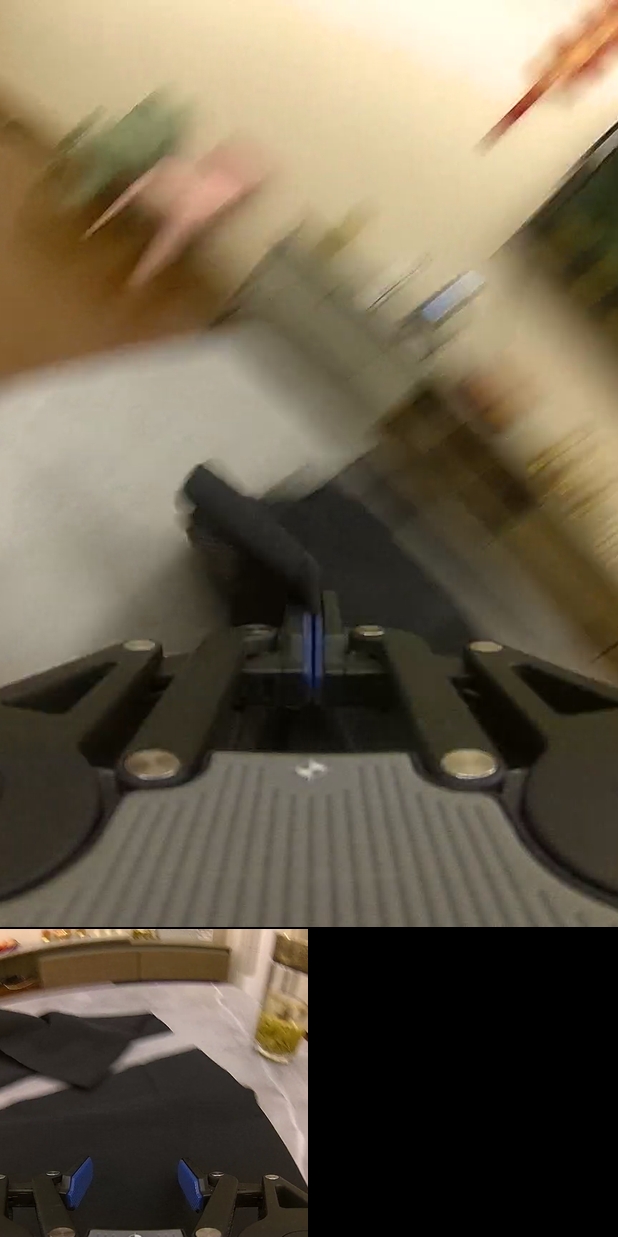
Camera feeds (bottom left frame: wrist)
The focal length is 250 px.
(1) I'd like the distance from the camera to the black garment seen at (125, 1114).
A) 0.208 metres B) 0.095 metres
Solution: A
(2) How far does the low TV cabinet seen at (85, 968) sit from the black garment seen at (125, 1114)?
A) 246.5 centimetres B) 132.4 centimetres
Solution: B
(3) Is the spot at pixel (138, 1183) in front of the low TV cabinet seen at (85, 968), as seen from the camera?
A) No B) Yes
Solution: B
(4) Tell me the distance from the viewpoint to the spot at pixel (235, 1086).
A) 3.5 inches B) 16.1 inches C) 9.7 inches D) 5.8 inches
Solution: C
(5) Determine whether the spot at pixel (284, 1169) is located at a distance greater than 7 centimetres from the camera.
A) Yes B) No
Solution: A
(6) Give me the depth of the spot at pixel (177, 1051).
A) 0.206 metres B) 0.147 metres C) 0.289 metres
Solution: C
